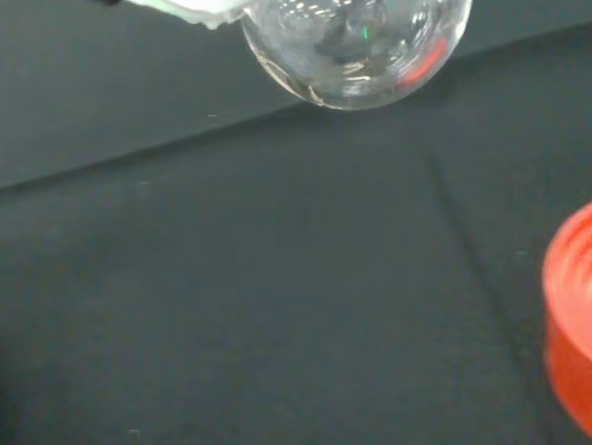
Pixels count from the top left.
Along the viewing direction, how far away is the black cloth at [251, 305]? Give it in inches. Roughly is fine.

14 inches.

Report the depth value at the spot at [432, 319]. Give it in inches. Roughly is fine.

13 inches.

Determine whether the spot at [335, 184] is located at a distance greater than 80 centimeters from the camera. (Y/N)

N.

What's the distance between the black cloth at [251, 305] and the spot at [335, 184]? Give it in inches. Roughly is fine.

3 inches.

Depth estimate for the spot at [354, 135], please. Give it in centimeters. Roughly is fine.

43 centimeters.

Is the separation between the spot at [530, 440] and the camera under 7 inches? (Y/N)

N.

